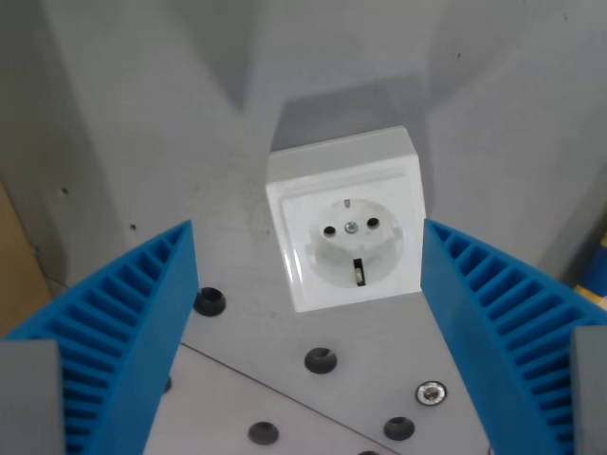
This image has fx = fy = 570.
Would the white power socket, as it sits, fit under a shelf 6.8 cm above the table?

yes

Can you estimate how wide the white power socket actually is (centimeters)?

6.0 cm

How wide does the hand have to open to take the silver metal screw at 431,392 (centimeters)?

1.7 cm

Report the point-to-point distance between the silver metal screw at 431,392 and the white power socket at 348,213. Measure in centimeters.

14.1 cm

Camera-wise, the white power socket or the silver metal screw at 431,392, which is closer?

the white power socket

